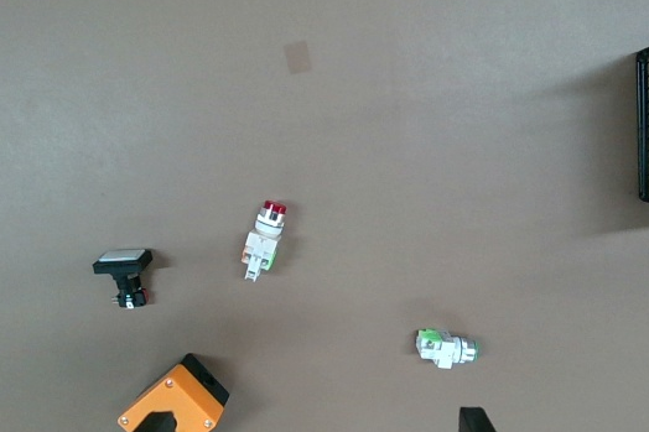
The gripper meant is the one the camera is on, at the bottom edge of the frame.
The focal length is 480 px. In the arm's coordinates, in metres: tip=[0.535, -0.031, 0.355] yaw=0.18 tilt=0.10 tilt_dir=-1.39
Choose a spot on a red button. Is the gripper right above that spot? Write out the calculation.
Red button: at (265, 238)
Spot straight below the gripper: (341, 232)
Offset right in the image ~ -0.076 m
Offset up in the image ~ 0.001 m
Image right, in the arm's axes = (cos(yaw), sin(yaw)) = (cos(0.18), sin(0.18)) = (0.984, 0.179)
Image up, in the arm's axes = (-sin(yaw), cos(yaw)) = (-0.179, 0.984)
Move = offset right * image right + offset up * image up = -0.076 * (0.984, 0.179) + 0.001 * (-0.179, 0.984) = (-0.075, -0.013) m
Goal = tip + move = (0.535, -0.031) + (-0.075, -0.013) = (0.460, -0.044) m
Length of the move = sqrt((-0.075)**2 + (-0.013)**2) = 0.076 m
Lined up (within 0.02 m)? 0.076 >= 0.02, so no
